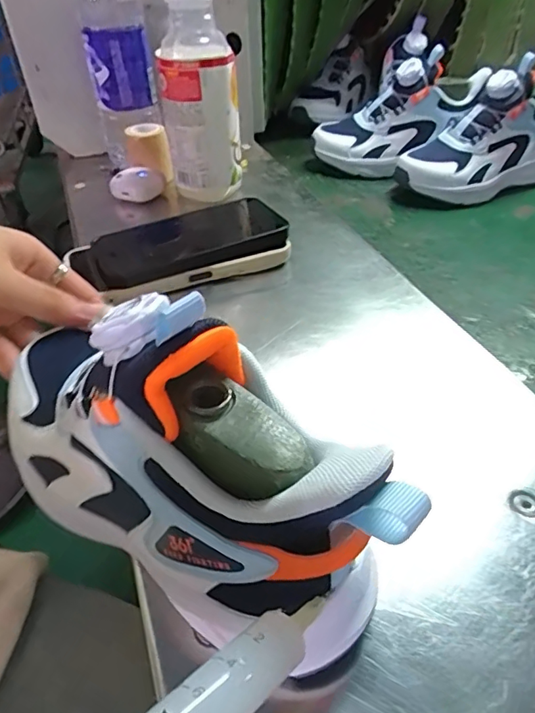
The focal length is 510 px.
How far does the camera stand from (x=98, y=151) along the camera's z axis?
582 millimetres

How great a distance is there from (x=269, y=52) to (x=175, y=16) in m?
0.22

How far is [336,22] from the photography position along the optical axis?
0.64 metres

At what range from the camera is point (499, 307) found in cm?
41.4

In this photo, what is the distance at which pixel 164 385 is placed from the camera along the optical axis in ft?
0.52

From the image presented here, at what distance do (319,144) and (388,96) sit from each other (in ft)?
0.30

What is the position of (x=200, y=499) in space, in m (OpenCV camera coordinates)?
(-0.021, 0.045, 0.158)

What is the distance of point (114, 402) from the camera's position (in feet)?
0.54

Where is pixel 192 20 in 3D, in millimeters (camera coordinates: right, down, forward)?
(-61, -274, 429)

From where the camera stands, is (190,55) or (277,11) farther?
(277,11)

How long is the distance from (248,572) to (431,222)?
1.536 ft

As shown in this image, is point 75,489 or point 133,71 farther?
point 133,71

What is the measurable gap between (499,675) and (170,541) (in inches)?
5.21

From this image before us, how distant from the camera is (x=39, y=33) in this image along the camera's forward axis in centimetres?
53.0

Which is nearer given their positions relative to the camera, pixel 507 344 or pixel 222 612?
pixel 222 612

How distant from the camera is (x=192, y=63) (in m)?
0.43

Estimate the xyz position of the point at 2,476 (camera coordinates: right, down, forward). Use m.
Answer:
(-0.597, 0.273, 1.146)

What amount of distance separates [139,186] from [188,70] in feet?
0.38

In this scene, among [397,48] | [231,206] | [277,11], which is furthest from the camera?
[397,48]

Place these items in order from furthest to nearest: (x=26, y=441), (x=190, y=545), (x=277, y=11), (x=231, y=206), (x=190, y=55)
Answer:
(x=277, y=11) → (x=231, y=206) → (x=190, y=55) → (x=26, y=441) → (x=190, y=545)

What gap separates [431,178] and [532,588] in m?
0.45

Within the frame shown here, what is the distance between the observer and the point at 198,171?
1.572 feet

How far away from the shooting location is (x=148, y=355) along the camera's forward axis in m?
0.16
